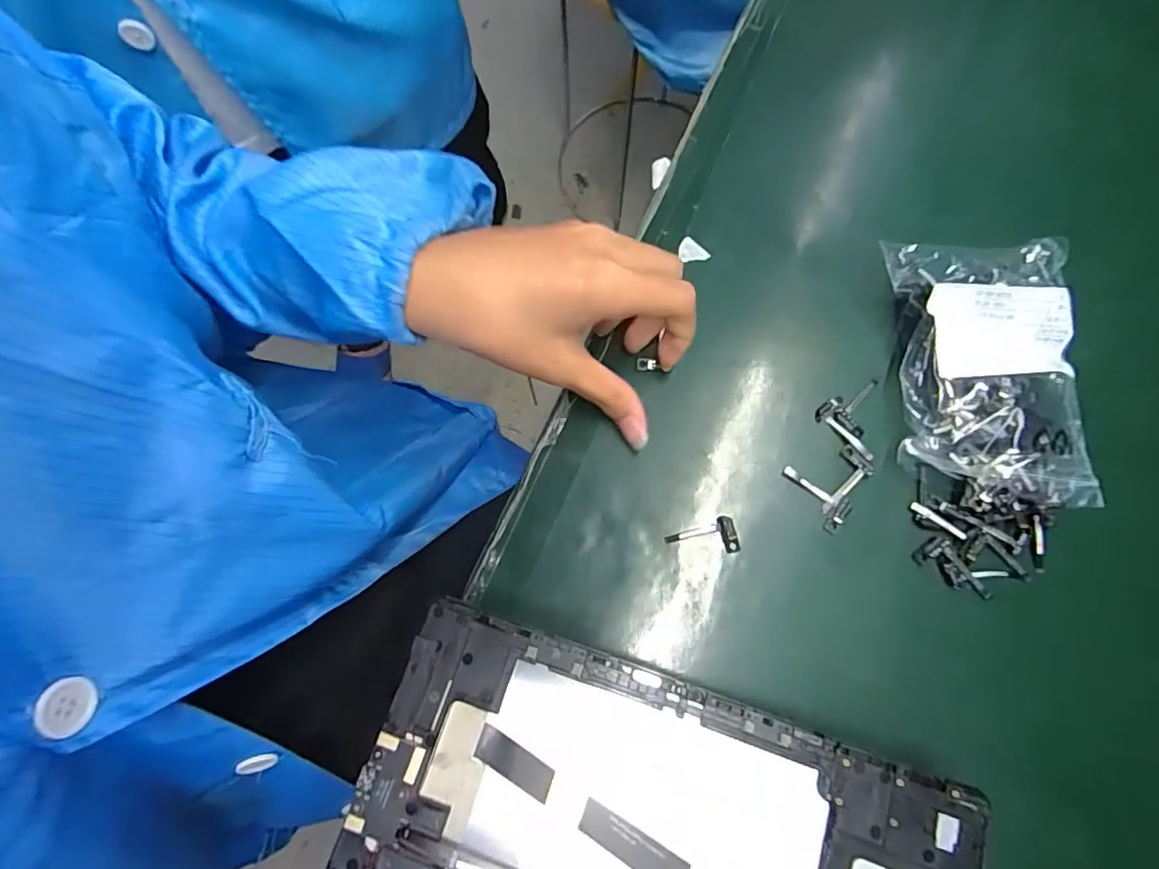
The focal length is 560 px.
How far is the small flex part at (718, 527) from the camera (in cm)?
27.8
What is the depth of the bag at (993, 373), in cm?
28.0
